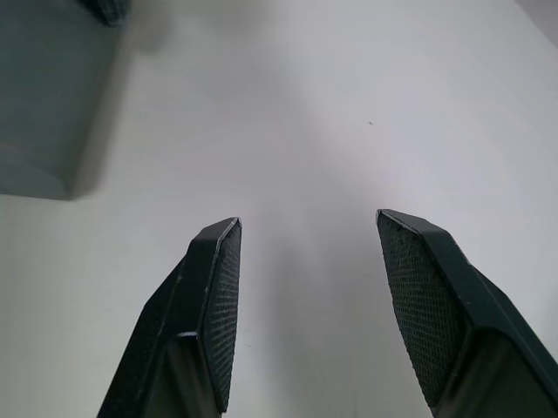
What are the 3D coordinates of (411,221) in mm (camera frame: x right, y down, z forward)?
(33, 3, 83)

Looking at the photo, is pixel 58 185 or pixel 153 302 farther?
pixel 58 185

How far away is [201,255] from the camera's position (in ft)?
0.234

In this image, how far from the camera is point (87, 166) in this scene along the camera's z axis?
0.175 meters

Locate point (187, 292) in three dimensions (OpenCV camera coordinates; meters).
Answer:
(-0.016, 0.016, 0.064)

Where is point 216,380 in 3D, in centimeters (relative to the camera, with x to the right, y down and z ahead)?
(-1.1, 3.4, 6.7)

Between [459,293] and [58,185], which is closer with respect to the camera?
[459,293]

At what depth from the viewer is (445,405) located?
6.5 centimetres

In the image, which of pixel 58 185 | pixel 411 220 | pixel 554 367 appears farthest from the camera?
pixel 58 185

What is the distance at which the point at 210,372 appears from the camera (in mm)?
64

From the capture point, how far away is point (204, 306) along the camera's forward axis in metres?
0.062

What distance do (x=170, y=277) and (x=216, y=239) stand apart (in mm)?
13

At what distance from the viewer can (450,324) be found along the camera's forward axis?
61 millimetres

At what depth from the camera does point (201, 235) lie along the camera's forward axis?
80mm

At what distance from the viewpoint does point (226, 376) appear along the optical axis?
0.074 meters

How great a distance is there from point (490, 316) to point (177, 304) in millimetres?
54

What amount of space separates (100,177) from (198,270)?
0.437 feet

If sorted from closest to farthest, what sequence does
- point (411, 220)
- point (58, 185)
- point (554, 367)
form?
point (554, 367) → point (411, 220) → point (58, 185)

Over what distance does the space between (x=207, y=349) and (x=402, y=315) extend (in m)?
0.048

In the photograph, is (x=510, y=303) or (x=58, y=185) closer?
(x=510, y=303)

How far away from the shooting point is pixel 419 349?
7.3 centimetres
